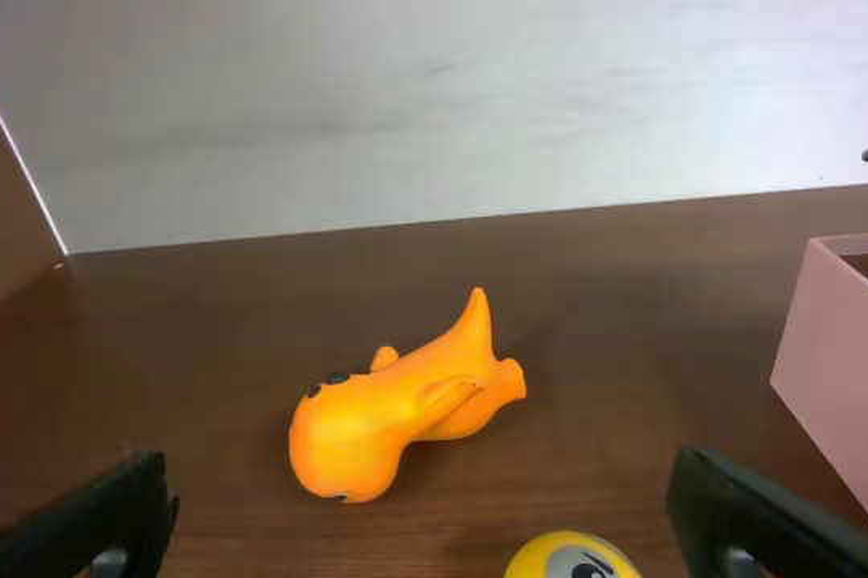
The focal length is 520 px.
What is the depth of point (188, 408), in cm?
38.7
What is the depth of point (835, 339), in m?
0.253
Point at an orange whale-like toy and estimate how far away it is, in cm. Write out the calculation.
Location: (429, 394)
Edge pixels: (294, 471), (492, 352)
Apparent span = √((492 − 294)² + (471 − 352)²) = 231 px
Physical span ≈ 12.9 cm
Distance = focal length × physical span ÷ apparent span = 520 × 12.9 ÷ 231 = 29.0 cm
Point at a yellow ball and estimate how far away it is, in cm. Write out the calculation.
Location: (565, 554)
Edge pixels: (516, 554), (622, 554)
Apparent span = 622 − 516 = 106 px
Physical span ≈ 4.0 cm
Distance = focal length × physical span ÷ apparent span = 520 × 4.0 ÷ 106 = 19.6 cm
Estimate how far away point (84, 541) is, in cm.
7.1
